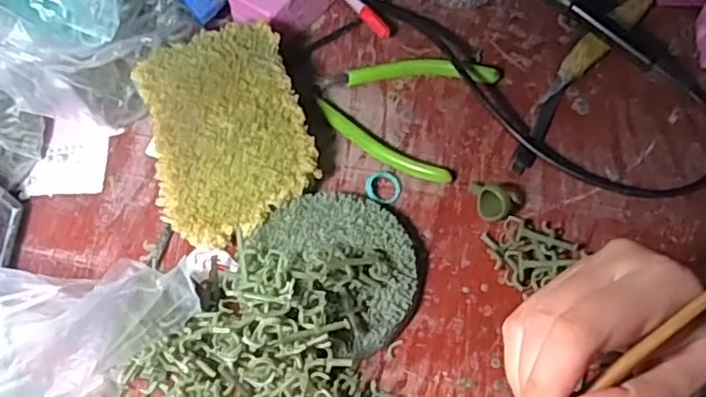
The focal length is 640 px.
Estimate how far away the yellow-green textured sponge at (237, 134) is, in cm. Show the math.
Edge pixels: (181, 43), (247, 235)
Actual span: about 13.0 cm
Span in the image = sqrt((247 - 181)^2 + (235 - 43)^2) = 203 px
Depth = focal length * actual span / span in the image = 640 * 13.0 / 203 = 41.0 cm
